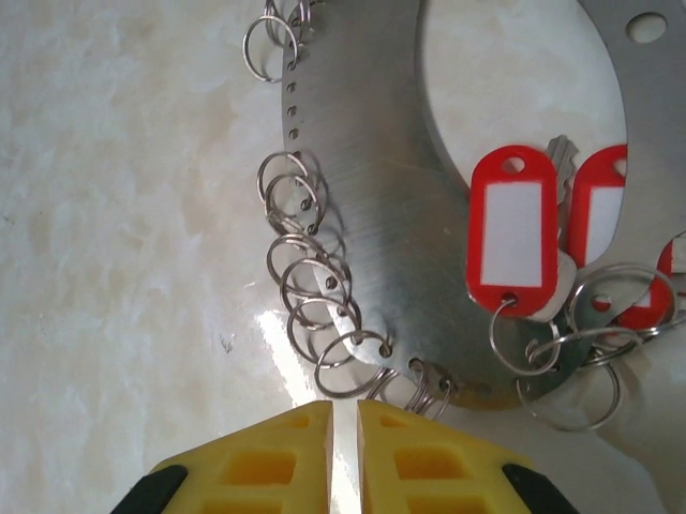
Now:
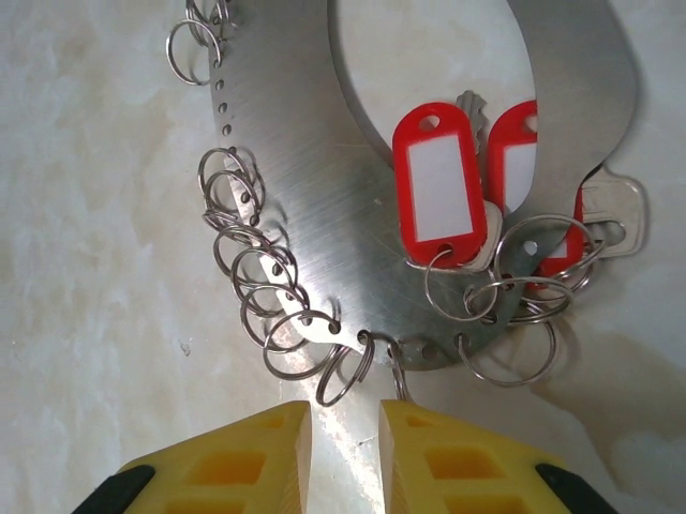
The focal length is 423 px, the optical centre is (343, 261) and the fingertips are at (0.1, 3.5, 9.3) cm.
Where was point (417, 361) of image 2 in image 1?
[471, 399]
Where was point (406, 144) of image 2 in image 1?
[486, 182]
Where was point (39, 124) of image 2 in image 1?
[93, 100]
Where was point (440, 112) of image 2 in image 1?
[526, 157]
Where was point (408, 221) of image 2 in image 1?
[476, 261]
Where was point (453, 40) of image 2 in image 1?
[546, 70]
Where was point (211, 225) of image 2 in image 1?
[267, 227]
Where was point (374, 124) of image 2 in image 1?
[451, 149]
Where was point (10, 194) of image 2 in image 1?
[54, 166]
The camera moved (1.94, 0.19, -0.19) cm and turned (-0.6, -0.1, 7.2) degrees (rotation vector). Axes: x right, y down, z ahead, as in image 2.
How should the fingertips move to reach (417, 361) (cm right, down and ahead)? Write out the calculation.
Match in image 1: (471, 399)
Lens distortion: small
Corrected for the turn = (471, 399) rotated by (0.6, 0.1, -7.2) degrees = (487, 377)
Shift in x = 487 - 417 = 70 px
Pixels from centre = 487 - 343 = 144 px
Depth = (focal length * move right - pixels from centre * move ahead) / shift = (423 * 1.94 - 144 * (-0.19)) / 70 = (820.62 - (-27.36)) / 70 = 847.98 / 70 = 12.1 cm
Right of the camera = (x - centre x) * depth / focal length = (417 - 343) * 12.1 / 423 = 2.1 cm
Down from the camera = (y - centre y) * depth / focal length = (361 - 261) * 12.1 / 423 = 2.9 cm
Offset = (right, down, depth) - fingertips = (2.1, 2.9, 12.1) - (0.1, 3.5, 9.3) = (2.0, -0.6, 2.8) cm
Is that point where the fingertips would close? no
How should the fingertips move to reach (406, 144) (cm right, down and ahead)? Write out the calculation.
Match in image 1: (486, 182)
Lens distortion: small
Corrected for the turn = (486, 182) rotated by (0.6, 0.1, -7.2) degrees = (476, 160)
Shift in x = 476 - 406 = 70 px
Pixels from centre = 476 - 343 = 133 px
Depth = (focal length * move right - pixels from centre * move ahead) / shift = (423 * 1.94 - 133 * (-0.19)) / 70 = (820.62 - (-25.27)) / 70 = 845.89 / 70 = 12.1 cm
Right of the camera = (x - centre x) * depth / focal length = (406 - 343) * 12.1 / 423 = 1.8 cm
Down from the camera = (y - centre y) * depth / focal length = (144 - 261) * 12.1 / 423 = -3.3 cm
Offset = (right, down, depth) - fingertips = (1.8, -3.3, 12.1) - (0.1, 3.5, 9.3) = (1.7, -6.8, 2.8) cm
Is that point where the fingertips would close? no
